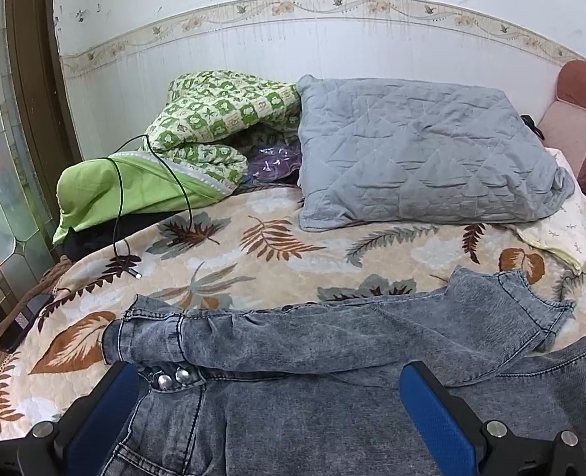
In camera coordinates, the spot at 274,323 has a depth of 0.31 m.
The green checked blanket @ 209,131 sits 0.64 m from the camera.
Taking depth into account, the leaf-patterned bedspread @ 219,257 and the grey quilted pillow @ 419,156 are 0.43 m apart.
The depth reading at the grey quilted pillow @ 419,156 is 0.57 m.
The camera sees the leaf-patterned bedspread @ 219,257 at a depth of 0.53 m.
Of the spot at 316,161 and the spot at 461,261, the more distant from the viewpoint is the spot at 316,161.
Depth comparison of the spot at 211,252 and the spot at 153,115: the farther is the spot at 153,115.
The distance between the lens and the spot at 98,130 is 1.02 m.
